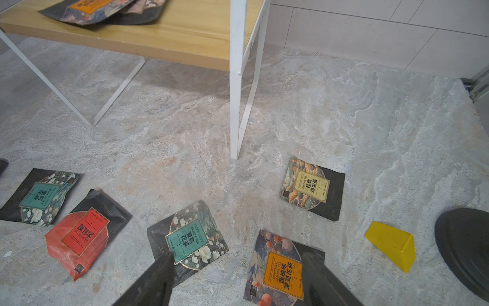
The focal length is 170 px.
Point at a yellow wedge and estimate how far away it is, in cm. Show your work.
Position in the image: (391, 245)
Endpoints: (384, 254), (404, 231)
Size in pixels = sqrt((404 - 384)^2 + (254 - 231)^2) = 30 px
Real size ≈ 3.7 cm
Depth = focal length * real size / size in pixels = 170 * 3.7 / 30 = 21.0 cm
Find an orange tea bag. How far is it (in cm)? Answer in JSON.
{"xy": [283, 269], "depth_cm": 22.1}
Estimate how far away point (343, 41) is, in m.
0.43
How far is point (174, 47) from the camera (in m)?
0.17
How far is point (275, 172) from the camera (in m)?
0.29
